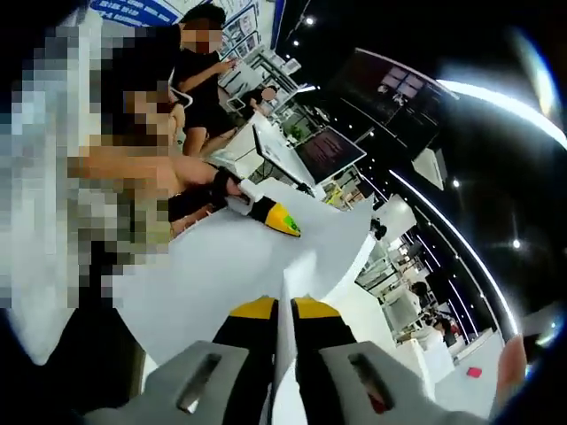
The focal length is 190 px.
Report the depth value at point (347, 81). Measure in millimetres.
685 mm

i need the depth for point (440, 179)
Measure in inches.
93.0 in

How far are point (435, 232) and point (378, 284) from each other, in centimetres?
327.3 cm

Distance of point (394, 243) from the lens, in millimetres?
6082 mm

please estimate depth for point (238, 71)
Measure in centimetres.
307.0 cm

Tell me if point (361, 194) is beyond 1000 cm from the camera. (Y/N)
N

